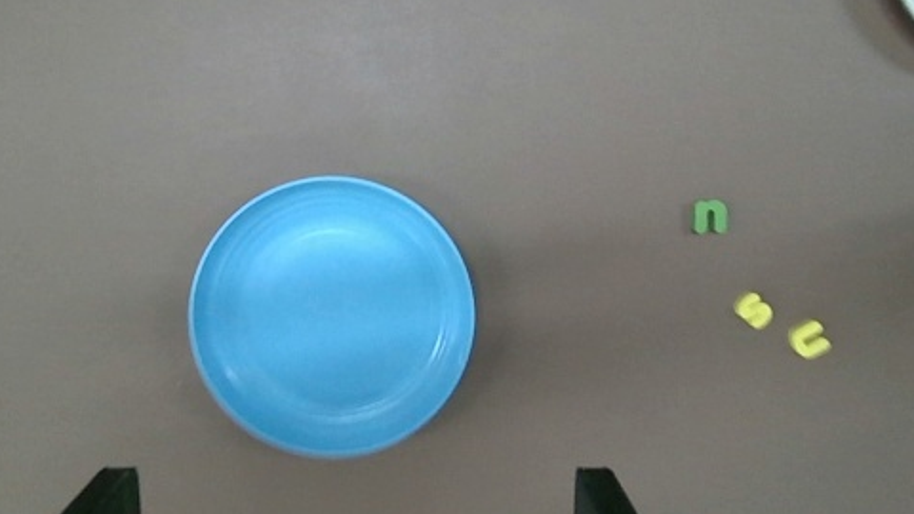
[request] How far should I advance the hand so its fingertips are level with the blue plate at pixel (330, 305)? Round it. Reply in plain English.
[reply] The forward distance from the fingertips along the approach axis to the blue plate at pixel (330, 305) is 14 in.
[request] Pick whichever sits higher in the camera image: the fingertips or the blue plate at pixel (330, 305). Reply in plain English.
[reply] The blue plate at pixel (330, 305) is higher in the camera image.
